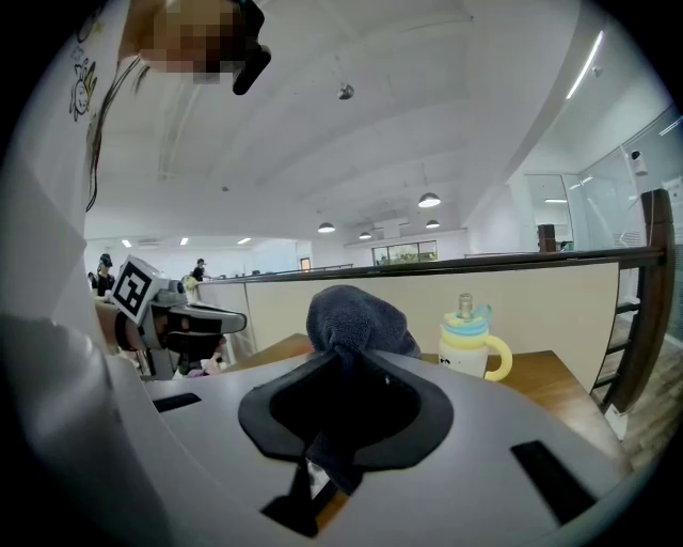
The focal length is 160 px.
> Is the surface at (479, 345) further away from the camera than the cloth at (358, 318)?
yes
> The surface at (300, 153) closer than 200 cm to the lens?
no
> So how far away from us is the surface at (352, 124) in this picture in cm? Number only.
239
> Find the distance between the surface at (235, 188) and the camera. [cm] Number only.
355
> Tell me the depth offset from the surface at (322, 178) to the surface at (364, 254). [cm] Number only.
226
